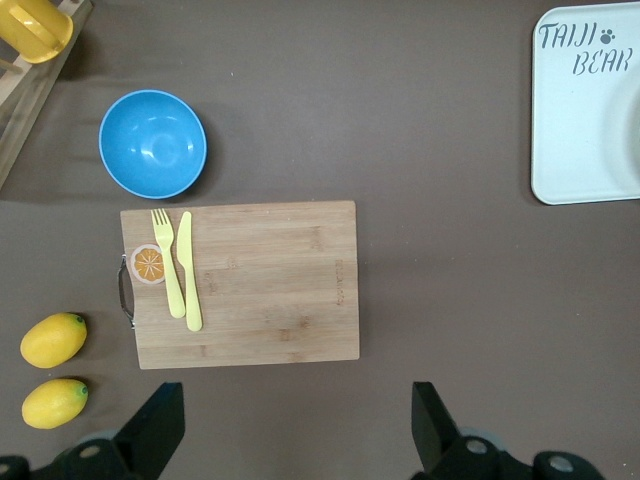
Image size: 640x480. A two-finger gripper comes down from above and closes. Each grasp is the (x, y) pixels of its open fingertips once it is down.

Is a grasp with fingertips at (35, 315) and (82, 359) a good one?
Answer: Yes

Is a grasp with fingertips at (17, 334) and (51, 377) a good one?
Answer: No

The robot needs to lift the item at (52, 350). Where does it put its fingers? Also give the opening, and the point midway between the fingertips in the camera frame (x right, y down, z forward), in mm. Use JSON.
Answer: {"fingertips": [[40, 313], [77, 362]], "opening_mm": 85, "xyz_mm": [-373, 133, 543]}

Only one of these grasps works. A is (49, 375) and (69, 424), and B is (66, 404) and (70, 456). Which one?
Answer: A

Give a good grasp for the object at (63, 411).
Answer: [[36, 378], [80, 421]]

